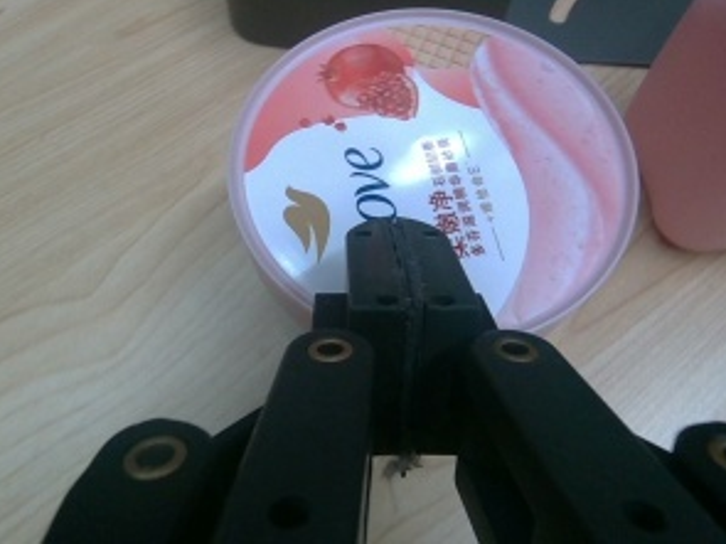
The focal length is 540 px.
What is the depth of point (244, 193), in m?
0.133
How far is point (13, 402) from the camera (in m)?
0.176
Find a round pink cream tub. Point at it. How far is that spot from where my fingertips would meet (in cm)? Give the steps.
Where the fingertips would meet: at (388, 284), depth ≈ 11.4 cm
Round pink cream tub: at (424, 119), depth ≈ 15.0 cm
Ahead = object depth - fingertip depth = 15.0 - 11.4 = 3.6 cm
Right of the fingertips ≈ 1.3 cm
Down from the fingertips ≈ -4.4 cm
Straight-line distance = √(ahead² + right² + down²) = √(3.6² + 1.3² + (-4.4)²) = 5.8 cm
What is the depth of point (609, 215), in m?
0.122
